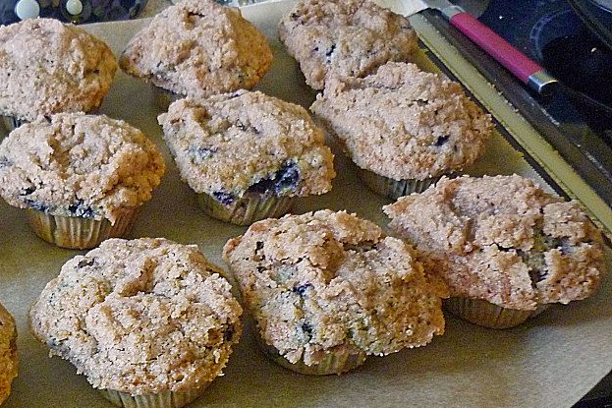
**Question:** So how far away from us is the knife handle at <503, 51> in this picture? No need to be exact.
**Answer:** It's roughly 81 cm from the lens.

